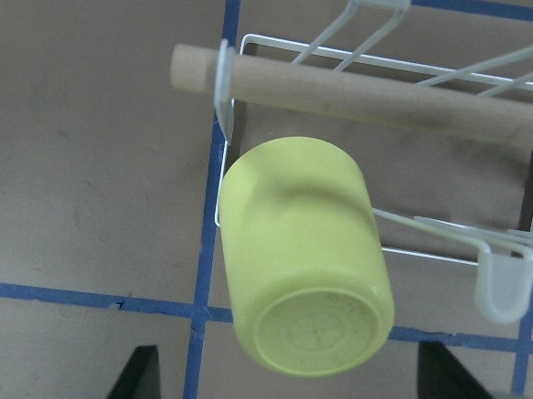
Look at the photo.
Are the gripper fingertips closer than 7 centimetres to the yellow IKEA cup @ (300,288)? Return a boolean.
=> True
